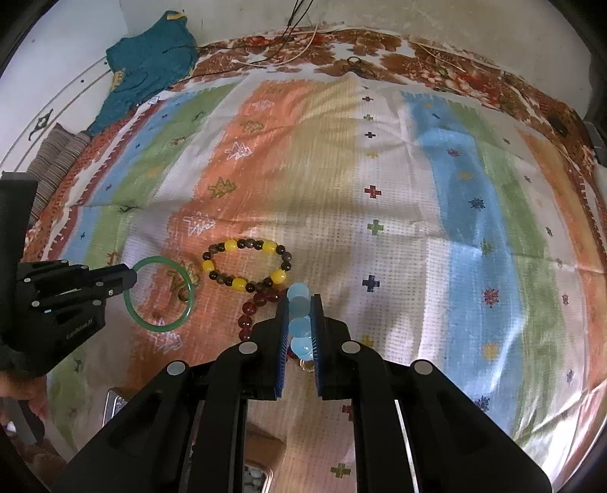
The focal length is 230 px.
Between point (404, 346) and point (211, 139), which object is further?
point (211, 139)

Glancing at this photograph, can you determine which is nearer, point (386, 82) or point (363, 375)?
point (363, 375)

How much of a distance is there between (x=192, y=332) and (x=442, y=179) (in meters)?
0.34

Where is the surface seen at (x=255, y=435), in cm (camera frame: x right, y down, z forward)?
(-4.0, 15.9, 14.8)

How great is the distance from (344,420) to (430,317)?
0.386 feet

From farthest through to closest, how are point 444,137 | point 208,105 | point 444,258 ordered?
point 208,105 > point 444,137 > point 444,258

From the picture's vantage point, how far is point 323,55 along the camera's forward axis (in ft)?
1.59

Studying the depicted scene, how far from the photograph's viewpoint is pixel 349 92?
0.36 metres

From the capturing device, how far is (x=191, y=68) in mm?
545

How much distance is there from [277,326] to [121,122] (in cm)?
77.2

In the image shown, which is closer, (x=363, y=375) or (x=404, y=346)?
(x=363, y=375)

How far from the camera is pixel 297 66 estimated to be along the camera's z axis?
1.521 feet

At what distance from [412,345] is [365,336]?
4.4 cm

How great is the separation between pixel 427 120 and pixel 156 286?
48.4 cm

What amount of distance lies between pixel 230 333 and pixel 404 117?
0.41 meters

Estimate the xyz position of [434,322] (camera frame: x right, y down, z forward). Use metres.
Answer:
(0.121, 0.068, 0.183)

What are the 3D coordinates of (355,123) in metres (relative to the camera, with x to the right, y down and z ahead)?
(0.081, -0.196, 0.322)

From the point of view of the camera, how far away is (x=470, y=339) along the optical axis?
170 mm

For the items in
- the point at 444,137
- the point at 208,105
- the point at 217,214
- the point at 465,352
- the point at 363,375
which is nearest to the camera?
the point at 363,375

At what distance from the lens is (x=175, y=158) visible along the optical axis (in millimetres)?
319

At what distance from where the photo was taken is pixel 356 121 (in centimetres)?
32.5

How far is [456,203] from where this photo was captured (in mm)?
238

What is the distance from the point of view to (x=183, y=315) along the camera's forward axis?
19.9 centimetres
